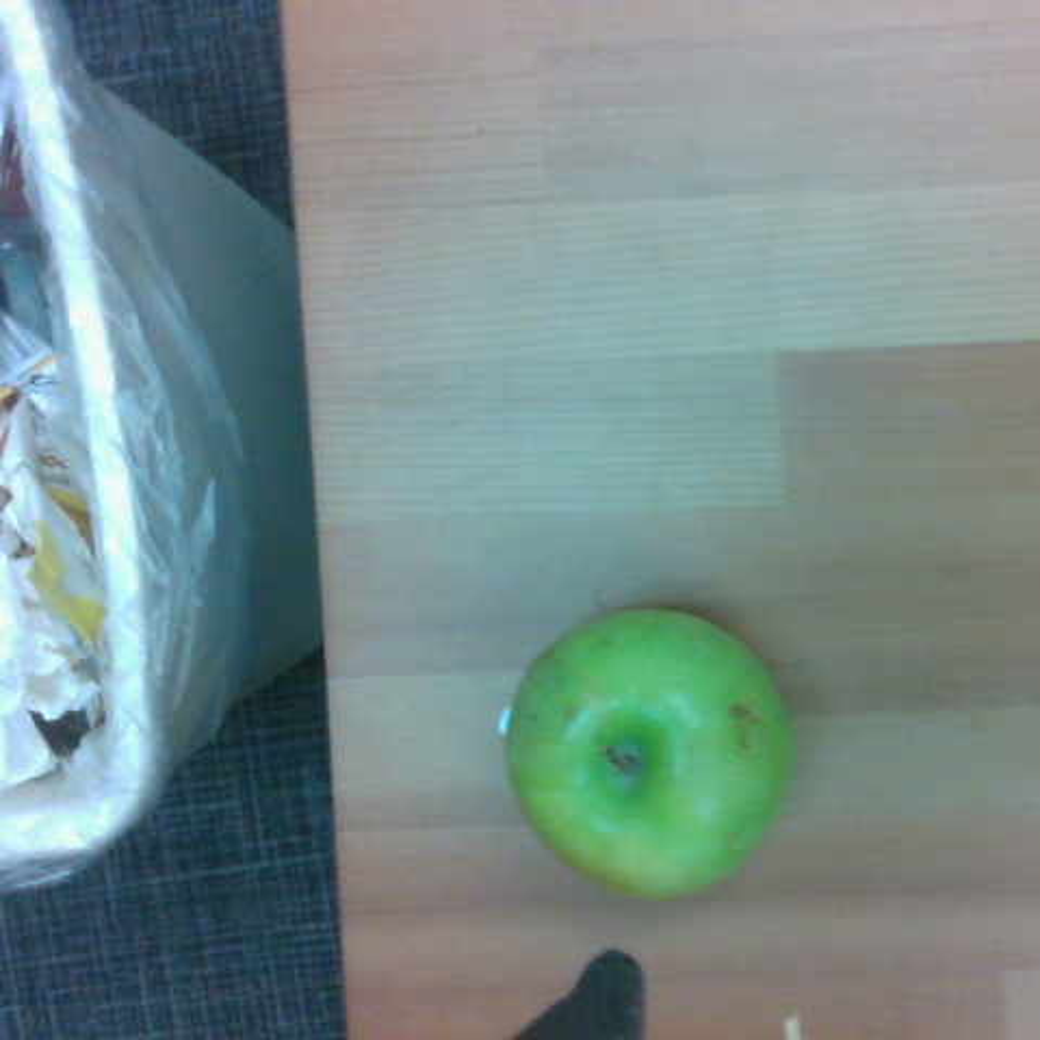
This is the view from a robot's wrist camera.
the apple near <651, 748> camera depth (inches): 12.0
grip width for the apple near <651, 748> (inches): 2.6
